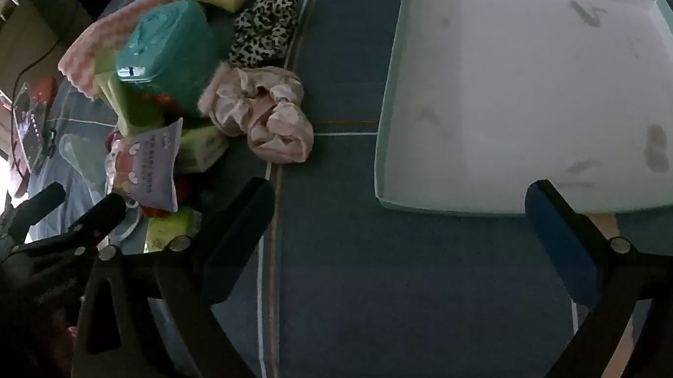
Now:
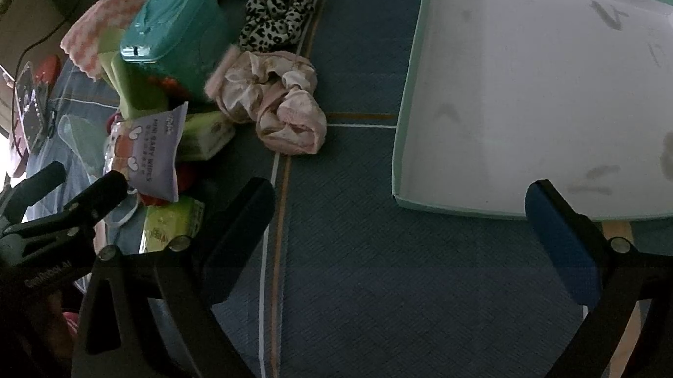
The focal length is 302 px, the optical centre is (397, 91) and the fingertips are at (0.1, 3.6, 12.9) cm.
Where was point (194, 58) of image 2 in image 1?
[187, 76]
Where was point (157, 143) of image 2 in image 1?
[156, 157]
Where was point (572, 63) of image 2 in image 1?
[551, 62]
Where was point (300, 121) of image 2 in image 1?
[288, 131]
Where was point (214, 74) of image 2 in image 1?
[206, 89]
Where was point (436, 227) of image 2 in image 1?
[419, 226]
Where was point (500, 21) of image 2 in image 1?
[478, 25]
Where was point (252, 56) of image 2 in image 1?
[241, 72]
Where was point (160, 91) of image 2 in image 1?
[156, 108]
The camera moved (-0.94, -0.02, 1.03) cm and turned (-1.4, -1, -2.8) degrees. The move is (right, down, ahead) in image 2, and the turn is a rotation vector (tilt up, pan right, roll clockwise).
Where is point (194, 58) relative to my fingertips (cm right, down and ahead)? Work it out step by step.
Match in image 1: (187, 76)
Lens distortion: too large to triangulate
Depth ≈ 18.8 cm
Right of the camera ≈ -15.1 cm
Down from the camera ≈ -2.5 cm
Offset = (right, down, depth) - fingertips = (-15.1, -2.5, 18.8) - (0.1, 3.6, 12.9) = (-15.2, -6.1, 5.9) cm
Between the fingers? no
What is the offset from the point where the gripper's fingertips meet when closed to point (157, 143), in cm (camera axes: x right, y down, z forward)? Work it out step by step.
Match in image 1: (156, 157)
Lens distortion: too large to triangulate
Depth ≈ 13.9 cm
Right of the camera ≈ -14.6 cm
Down from the camera ≈ 3.2 cm
Offset = (right, down, depth) - fingertips = (-14.6, 3.2, 13.9) - (0.1, 3.6, 12.9) = (-14.7, -0.4, 1.0) cm
Between the fingers? no
